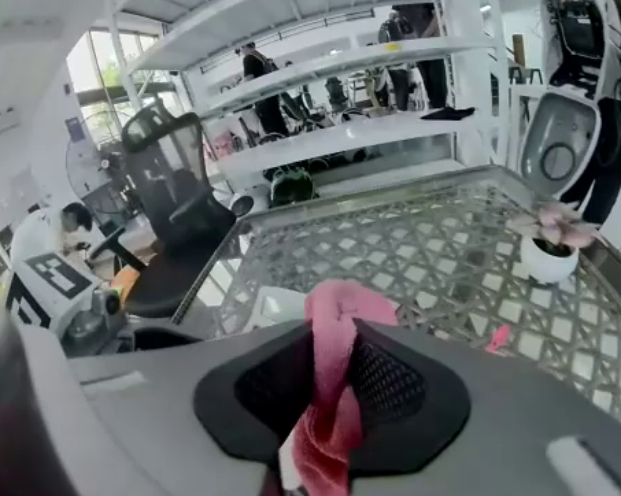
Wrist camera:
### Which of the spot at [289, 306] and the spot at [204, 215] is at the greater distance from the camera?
spot at [204, 215]

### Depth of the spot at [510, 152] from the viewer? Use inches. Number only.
43.5

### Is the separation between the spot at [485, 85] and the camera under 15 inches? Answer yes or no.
No

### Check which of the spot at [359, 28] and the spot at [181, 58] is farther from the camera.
spot at [359, 28]

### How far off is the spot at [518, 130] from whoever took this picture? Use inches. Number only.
37.5

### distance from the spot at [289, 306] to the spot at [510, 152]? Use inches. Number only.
80.7

